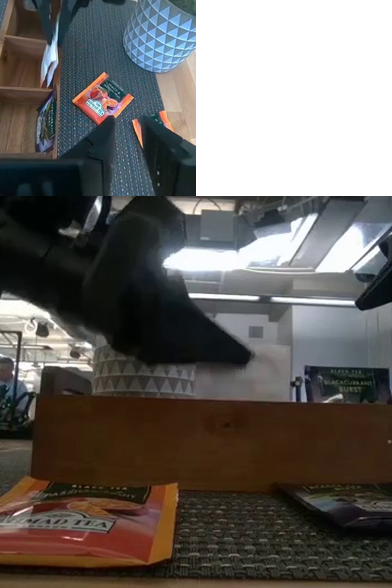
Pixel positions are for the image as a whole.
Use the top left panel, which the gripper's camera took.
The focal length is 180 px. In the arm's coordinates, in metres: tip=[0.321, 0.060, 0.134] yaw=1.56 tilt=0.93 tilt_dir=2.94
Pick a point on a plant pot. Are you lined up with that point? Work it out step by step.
Plant pot: pixel (170, 32)
Where the gripper would land, going straight down: (92, 168)
Offset right in the picture ≈ 0.088 m
Offset up in the picture ≈ 0.175 m
Picture right, in the arm's axes = (cos(yaw), sin(yaw)) = (cos(1.56), sin(1.56)) = (0.011, 1.000)
Picture up, in the arm's axes = (-sin(yaw), cos(yaw)) = (-1.000, 0.011)
Move = offset right * picture right + offset up * picture up = 0.088 * (0.011, 1.000) + 0.175 * (-1.000, 0.011) = (-0.174, 0.090) m
Target = tip + move = (0.321, 0.060) + (-0.174, 0.090) = (0.147, 0.150) m
Length of the move = sqrt((-0.174)^2 + 0.090^2) = 0.196 m
Lined up (within 0.02 m)? 0.196 >= 0.02, so no
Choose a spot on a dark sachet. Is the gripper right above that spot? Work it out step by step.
Dark sachet: pixel (46, 122)
Where the gripper would land, going straight down: (92, 168)
Offset right in the picture ≈ -0.061 m
Offset up in the picture ≈ 0.039 m
Picture right, in the arm's axes = (cos(yaw), sin(yaw)) = (cos(1.56), sin(1.56)) = (0.011, 1.000)
Picture up, in the arm's axes = (-sin(yaw), cos(yaw)) = (-1.000, 0.011)
Move = offset right * picture right + offset up * picture up = -0.061 * (0.011, 1.000) + 0.039 * (-1.000, 0.011) = (-0.040, -0.061) m
Target = tip + move = (0.321, 0.060) + (-0.040, -0.061) = (0.281, -0.001) m
Length of the move = sqrt((-0.040)^2 + (-0.061)^2) = 0.073 m
Lined up (within 0.02 m)? 0.073 >= 0.02, so no
